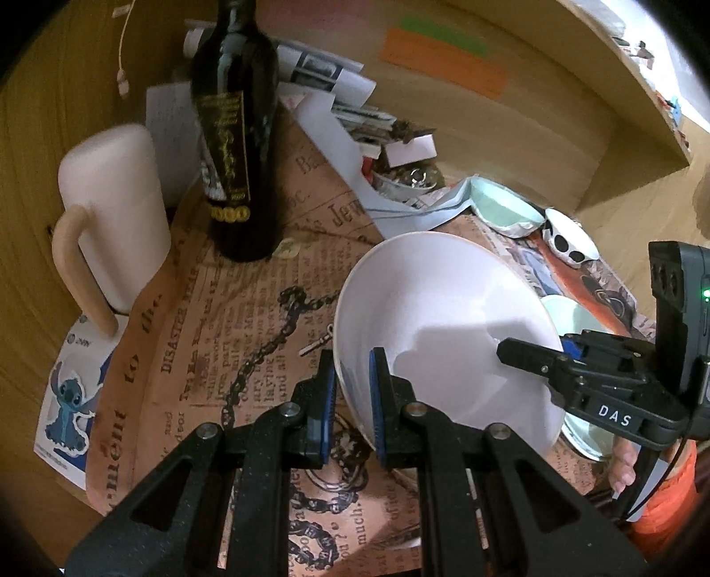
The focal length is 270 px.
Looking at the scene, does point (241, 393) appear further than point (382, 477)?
Yes

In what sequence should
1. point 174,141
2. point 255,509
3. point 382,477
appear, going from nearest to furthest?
1. point 255,509
2. point 382,477
3. point 174,141

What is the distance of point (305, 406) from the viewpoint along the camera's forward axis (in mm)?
82

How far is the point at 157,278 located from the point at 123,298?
0.121ft

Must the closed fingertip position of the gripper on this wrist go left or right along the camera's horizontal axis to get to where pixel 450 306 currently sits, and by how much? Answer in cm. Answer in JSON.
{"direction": "right", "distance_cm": 6.7}

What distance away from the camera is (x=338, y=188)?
9.83 inches

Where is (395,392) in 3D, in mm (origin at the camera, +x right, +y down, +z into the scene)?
(14, 37, 90)

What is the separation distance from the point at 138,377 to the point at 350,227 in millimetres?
239

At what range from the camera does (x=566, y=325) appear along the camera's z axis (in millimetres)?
240

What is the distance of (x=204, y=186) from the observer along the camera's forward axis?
0.197 metres

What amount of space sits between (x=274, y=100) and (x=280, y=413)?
0.215 metres

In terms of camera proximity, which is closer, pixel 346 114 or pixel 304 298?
pixel 304 298

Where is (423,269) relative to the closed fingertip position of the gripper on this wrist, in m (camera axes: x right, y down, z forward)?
(0.044, -0.045, 0.042)

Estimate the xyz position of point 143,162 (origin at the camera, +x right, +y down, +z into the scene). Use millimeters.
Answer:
(-140, -81, 125)

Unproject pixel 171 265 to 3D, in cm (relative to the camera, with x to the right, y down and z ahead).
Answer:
(-15.6, -1.7, 19.3)

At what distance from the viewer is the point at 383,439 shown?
7.1cm

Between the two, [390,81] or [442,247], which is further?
[390,81]

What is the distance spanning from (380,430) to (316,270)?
19.5 centimetres

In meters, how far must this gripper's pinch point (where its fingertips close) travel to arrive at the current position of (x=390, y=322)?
0.042

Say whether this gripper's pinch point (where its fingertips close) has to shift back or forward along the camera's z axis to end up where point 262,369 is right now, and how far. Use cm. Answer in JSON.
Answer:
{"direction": "forward", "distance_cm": 4.2}

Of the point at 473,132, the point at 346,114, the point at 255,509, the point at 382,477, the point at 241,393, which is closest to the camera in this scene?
the point at 255,509

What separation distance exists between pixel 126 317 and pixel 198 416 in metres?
0.095

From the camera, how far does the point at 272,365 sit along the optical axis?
0.578 ft

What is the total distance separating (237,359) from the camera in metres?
0.176

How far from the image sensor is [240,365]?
0.173 m

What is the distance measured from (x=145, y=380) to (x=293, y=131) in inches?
9.44

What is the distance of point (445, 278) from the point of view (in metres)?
0.179
